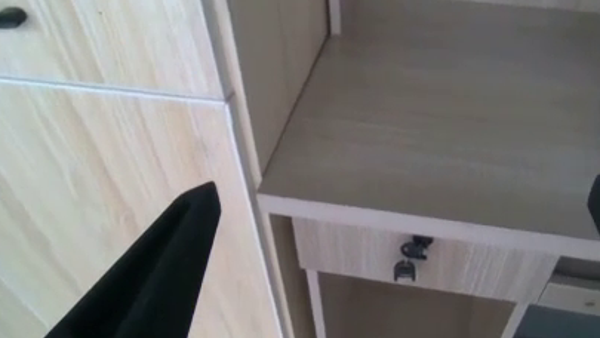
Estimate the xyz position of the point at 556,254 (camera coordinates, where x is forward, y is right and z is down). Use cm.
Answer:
(44.1, 24.2, 8.0)

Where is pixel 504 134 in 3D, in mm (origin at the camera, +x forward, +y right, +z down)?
(533, 225, -38)

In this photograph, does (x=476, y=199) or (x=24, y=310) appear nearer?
(x=476, y=199)

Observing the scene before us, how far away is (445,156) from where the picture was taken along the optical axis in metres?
0.52

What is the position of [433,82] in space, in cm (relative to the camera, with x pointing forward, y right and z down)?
(60.8, 16.4, -10.5)

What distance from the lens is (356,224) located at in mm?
484

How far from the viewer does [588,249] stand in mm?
427

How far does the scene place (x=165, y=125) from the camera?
1.539 feet

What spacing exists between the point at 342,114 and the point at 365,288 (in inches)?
21.03

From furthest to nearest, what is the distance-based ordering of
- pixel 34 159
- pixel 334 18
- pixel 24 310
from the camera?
pixel 24 310, pixel 334 18, pixel 34 159

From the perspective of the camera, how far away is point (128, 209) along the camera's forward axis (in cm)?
57.3

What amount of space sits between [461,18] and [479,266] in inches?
14.77

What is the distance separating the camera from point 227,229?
55.0cm

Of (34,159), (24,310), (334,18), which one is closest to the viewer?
(34,159)

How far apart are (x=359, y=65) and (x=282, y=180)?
8.41 inches

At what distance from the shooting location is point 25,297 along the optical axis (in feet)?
2.63

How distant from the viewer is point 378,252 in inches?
20.48

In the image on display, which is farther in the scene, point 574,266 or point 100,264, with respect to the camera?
point 100,264

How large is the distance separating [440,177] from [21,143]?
1.384ft

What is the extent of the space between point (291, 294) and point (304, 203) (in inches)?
8.53

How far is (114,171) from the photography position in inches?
20.97

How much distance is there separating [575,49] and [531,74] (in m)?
0.09
